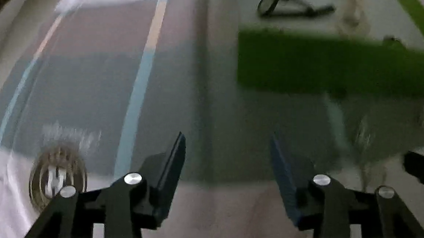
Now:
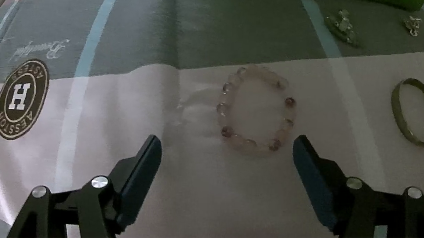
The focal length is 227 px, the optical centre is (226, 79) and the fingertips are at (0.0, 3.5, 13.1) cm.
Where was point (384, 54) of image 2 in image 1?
[396, 156]
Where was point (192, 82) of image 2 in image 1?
[226, 201]
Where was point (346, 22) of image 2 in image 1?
[365, 135]
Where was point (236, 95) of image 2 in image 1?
[263, 213]
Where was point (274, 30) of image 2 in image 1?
[300, 147]
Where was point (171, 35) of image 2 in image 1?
[204, 150]
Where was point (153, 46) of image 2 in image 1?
[189, 162]
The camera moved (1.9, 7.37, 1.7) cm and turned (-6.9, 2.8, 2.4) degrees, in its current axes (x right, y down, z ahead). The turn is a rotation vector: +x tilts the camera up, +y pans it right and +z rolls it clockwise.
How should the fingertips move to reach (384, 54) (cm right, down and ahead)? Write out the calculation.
Match in image 1: (396, 156)
Lens distortion: too large to triangulate
Depth: about 17.2 cm
Right of the camera: about 14.7 cm
Down from the camera: about -2.3 cm
Offset = (right, down, depth) - fingertips = (14.7, -2.3, 17.2) - (0.0, 3.5, 13.1) = (14.7, -5.8, 4.1) cm
Would the fingertips close on that exact spot? no
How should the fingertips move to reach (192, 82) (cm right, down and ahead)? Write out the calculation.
Match in image 1: (226, 201)
Lens distortion: too large to triangulate
Depth: about 15.3 cm
Right of the camera = (x - centre x) * depth / focal length = (192 - 226) * 15.3 / 227 = -2.3 cm
Down from the camera = (y - centre y) * depth / focal length = (82 - 79) * 15.3 / 227 = 0.2 cm
Offset = (right, down, depth) - fingertips = (-2.3, 0.2, 15.3) - (0.0, 3.5, 13.1) = (-2.3, -3.3, 2.2) cm
Would the fingertips close on that exact spot? no
